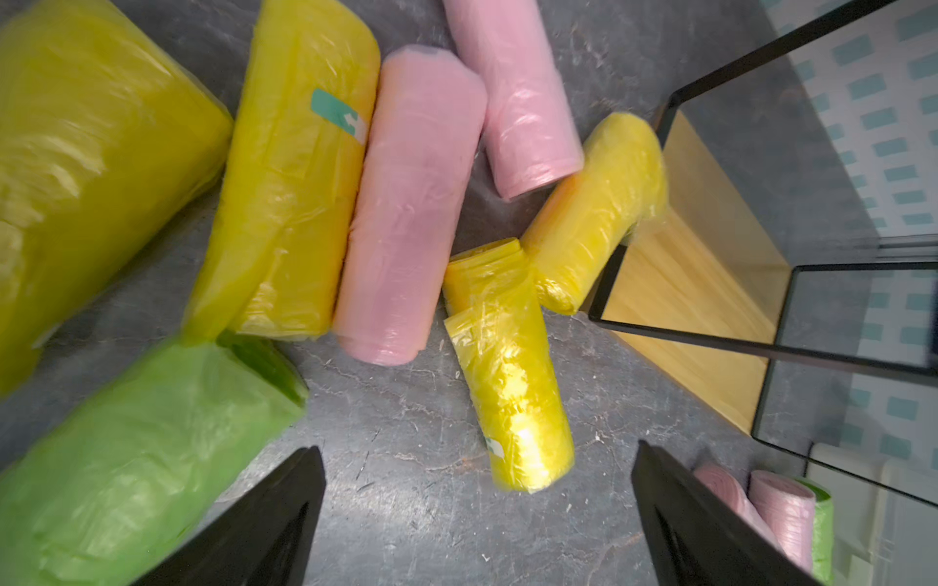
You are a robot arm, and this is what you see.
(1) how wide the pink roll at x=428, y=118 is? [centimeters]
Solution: approximately 4.9 centimeters
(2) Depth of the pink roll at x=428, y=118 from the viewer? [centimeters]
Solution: approximately 15.7 centimeters
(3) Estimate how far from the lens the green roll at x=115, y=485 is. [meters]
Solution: approximately 0.105 meters
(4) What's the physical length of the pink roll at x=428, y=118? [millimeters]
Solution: approximately 145 millimeters
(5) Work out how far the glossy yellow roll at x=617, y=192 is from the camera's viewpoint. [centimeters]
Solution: approximately 21.1 centimeters
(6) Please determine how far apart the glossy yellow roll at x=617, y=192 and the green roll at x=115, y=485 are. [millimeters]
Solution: approximately 260 millimeters
